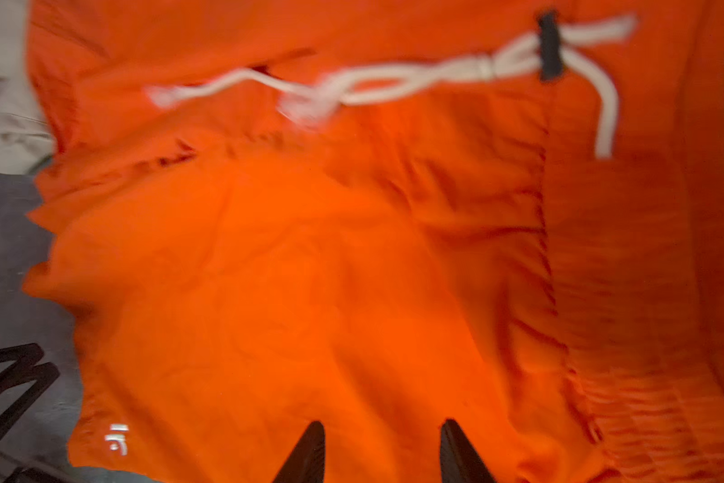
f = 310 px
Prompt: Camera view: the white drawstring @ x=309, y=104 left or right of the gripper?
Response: left

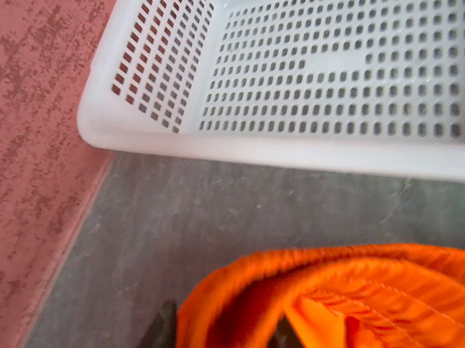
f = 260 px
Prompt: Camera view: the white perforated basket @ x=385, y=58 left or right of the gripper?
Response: right

